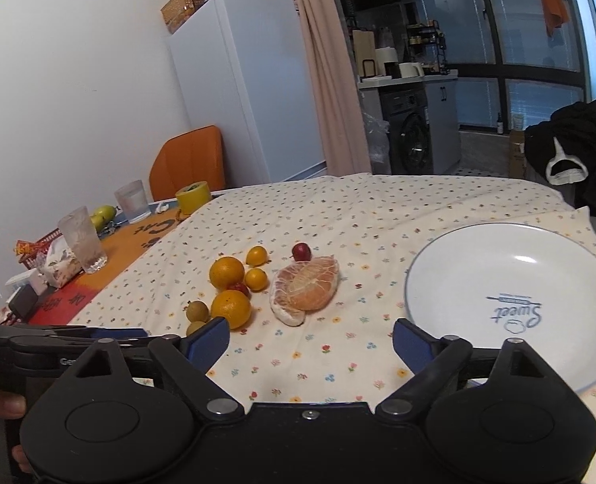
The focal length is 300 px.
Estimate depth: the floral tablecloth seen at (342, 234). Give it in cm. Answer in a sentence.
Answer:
I'd say 39.3 cm.
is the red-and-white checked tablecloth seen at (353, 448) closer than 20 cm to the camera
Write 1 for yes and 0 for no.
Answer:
There isn't a red-and-white checked tablecloth in this view.
